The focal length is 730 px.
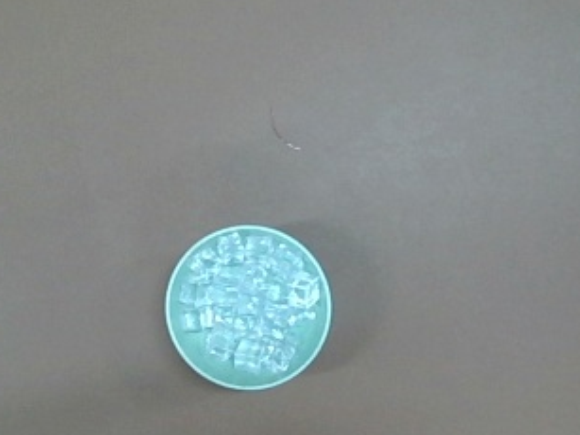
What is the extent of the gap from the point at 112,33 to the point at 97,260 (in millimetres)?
195

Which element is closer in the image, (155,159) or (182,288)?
(182,288)

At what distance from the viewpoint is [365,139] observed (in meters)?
0.646

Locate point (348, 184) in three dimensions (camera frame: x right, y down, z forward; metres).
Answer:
(0.052, -0.028, 0.646)

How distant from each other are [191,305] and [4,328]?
0.178m

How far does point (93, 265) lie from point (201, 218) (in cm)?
10.4

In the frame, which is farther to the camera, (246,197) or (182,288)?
(246,197)

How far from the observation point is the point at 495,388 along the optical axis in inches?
25.05

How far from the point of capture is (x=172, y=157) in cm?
65.3

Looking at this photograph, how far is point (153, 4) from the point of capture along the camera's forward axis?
65.6cm

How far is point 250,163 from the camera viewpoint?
25.58 inches

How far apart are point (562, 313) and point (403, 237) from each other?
6.25 inches

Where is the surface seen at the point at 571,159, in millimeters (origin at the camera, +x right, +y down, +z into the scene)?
(249, -51, 638)

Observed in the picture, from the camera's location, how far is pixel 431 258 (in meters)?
0.641

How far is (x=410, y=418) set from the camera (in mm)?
639

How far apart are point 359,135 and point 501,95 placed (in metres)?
0.129

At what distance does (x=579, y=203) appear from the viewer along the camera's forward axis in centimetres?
63.7

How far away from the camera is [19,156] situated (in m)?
0.659

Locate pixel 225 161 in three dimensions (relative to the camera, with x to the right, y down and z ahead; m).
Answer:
(-0.055, -0.047, 0.651)

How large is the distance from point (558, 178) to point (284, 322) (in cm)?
27.2
